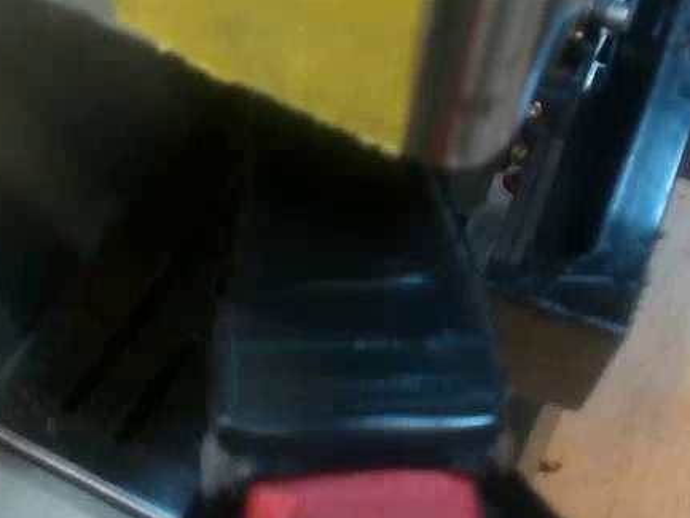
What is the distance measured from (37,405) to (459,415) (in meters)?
0.181

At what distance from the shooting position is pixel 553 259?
125mm

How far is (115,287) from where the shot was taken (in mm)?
263

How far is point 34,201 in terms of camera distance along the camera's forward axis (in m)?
0.229

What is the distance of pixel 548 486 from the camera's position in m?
0.302

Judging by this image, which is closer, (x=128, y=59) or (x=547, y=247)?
(x=547, y=247)

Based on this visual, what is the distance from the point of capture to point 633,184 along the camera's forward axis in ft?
0.419

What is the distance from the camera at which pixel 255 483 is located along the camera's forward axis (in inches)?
3.26

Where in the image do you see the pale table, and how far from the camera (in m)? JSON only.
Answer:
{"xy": [674, 517], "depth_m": 0.300}

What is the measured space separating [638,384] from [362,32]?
283 millimetres

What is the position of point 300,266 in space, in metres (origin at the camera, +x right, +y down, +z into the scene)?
(-0.004, 0.001, 0.094)

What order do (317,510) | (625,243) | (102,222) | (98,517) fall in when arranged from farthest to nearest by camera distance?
(102,222), (98,517), (625,243), (317,510)

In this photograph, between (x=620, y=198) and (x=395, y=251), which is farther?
(x=620, y=198)

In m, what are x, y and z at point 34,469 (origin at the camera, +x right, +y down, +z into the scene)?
(-0.076, 0.051, 0.233)

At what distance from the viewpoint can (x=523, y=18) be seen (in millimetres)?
65

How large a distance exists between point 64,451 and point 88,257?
0.057 metres

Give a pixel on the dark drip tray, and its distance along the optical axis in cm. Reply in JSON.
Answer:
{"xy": [85, 373], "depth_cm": 24.7}

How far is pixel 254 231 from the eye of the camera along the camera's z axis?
98mm

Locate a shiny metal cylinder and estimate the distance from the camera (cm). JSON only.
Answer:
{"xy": [515, 23], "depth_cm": 6.5}
